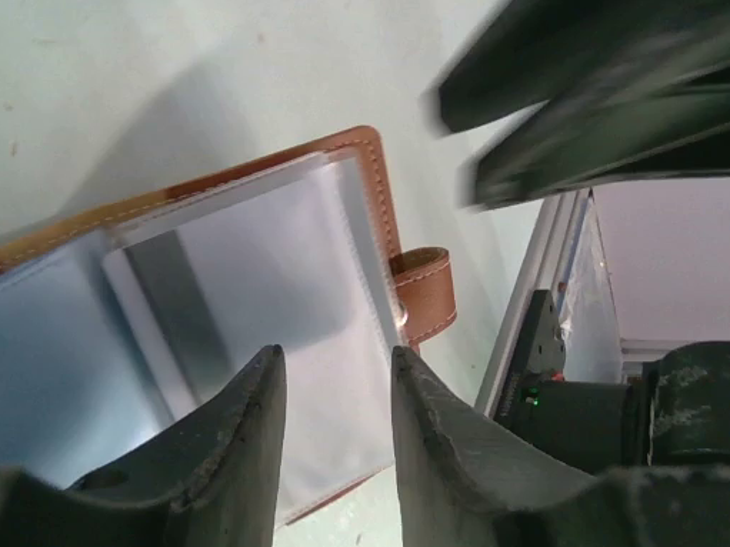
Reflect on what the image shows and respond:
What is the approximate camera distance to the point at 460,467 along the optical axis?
76mm

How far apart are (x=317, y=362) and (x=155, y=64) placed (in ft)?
0.292

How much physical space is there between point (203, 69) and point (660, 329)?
0.656 meters

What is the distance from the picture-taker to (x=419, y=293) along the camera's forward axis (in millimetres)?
177

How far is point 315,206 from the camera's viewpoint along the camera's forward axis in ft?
0.490

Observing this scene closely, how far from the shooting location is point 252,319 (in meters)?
0.149

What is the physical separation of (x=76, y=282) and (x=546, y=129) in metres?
0.101

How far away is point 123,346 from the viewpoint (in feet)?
0.461

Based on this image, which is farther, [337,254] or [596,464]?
[596,464]

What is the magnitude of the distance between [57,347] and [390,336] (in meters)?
0.083

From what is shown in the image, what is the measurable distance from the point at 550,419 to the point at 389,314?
0.225 metres

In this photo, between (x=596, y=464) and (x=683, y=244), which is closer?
(x=596, y=464)

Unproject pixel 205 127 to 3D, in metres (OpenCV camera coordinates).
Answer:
(-0.046, -0.042, 0.175)

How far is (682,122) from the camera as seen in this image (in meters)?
0.114

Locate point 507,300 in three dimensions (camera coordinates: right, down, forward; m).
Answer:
(0.090, 0.017, 0.393)

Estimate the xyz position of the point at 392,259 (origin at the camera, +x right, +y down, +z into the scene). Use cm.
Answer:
(0.7, -0.4, 16.9)

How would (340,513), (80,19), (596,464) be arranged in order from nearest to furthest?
(80,19) → (340,513) → (596,464)

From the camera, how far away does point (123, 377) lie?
140mm

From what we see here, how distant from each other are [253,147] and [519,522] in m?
0.166

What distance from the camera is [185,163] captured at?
168mm

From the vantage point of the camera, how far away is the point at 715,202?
22.88 inches

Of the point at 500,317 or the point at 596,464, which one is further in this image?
the point at 500,317

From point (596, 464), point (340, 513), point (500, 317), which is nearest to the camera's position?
point (340, 513)
